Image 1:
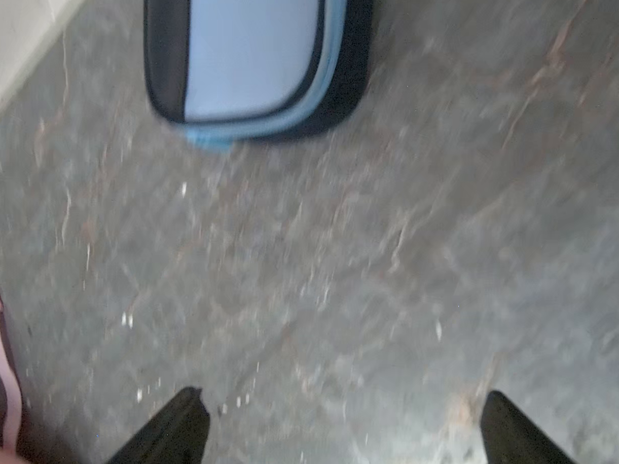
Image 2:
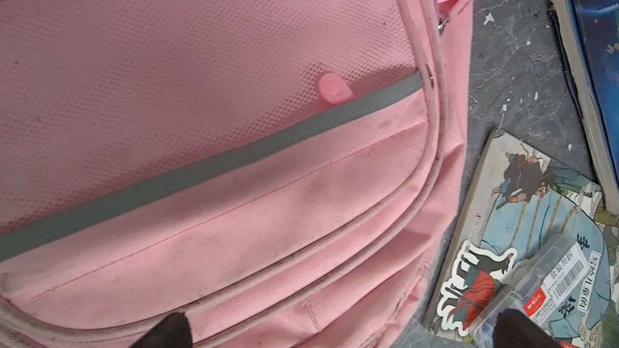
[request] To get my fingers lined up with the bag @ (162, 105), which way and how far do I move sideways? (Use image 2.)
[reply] Left 7.6 centimetres.
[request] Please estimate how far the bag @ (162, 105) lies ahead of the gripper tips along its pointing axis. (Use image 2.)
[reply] 7.0 centimetres.
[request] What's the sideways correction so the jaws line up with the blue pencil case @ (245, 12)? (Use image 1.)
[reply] Left 4.0 centimetres.
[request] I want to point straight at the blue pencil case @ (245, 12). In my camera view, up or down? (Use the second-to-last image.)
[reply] Up.
